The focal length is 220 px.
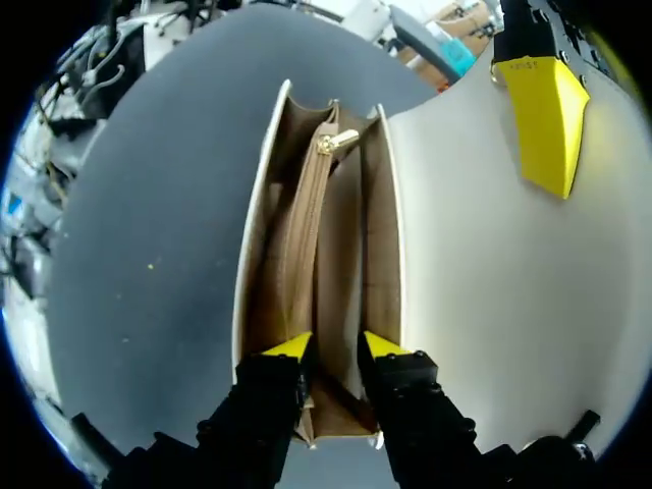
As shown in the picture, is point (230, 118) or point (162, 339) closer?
point (162, 339)

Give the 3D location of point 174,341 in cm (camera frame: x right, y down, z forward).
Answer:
(-14.0, 7.6, 13.6)

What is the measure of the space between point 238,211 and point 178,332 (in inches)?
4.84

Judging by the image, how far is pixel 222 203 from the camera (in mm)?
174

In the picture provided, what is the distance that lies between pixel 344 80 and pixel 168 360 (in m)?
0.438

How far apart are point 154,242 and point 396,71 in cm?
57.4

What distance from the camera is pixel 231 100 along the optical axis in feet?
0.605

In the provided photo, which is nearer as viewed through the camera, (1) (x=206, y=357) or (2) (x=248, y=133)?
(1) (x=206, y=357)

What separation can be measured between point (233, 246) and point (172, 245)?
5.8cm

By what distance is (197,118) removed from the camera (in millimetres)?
164

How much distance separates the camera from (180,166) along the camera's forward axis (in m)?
0.156

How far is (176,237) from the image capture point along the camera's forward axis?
5.93 inches

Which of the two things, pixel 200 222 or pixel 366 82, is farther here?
pixel 366 82

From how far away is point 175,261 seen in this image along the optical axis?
148 millimetres

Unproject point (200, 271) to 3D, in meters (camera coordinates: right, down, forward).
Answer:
(-0.117, 0.015, 0.158)

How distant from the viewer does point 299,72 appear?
0.769 feet

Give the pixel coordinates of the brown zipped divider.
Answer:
[320, 234]

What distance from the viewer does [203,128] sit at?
168 mm
